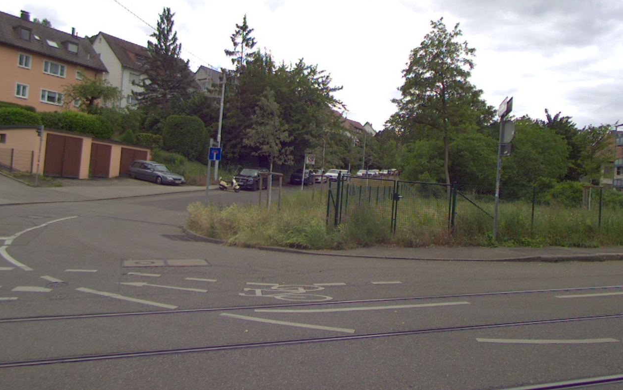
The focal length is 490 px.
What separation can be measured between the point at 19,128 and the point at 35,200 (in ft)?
47.6

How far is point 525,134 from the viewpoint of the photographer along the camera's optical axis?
68.7m

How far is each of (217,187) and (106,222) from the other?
61.5 ft

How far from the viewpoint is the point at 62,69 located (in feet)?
159

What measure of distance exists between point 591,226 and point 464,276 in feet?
28.8

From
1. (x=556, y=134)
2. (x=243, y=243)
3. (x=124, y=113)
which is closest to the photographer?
(x=243, y=243)

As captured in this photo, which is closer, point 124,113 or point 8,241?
point 8,241

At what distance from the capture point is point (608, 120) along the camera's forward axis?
76.6ft

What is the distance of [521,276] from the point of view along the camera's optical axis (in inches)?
344

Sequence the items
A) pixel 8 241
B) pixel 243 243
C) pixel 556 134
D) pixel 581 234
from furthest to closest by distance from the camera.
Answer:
pixel 556 134
pixel 581 234
pixel 243 243
pixel 8 241

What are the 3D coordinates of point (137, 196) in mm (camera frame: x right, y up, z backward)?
(-8599, -88, -23620)

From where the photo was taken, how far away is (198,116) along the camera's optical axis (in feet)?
137

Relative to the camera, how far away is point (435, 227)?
513 inches

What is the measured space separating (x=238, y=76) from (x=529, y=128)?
4093cm

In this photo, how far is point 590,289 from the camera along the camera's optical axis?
783cm

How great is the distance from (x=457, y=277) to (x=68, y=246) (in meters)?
7.40

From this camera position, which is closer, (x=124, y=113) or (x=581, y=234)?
(x=581, y=234)

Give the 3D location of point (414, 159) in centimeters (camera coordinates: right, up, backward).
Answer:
(1216, 407, -5921)

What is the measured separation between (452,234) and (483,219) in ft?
3.52

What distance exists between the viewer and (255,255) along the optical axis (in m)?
9.91

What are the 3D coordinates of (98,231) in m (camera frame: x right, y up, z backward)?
(-5.50, -0.90, -12.28)

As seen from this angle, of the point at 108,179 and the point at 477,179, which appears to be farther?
the point at 477,179

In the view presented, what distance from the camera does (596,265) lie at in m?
10.3
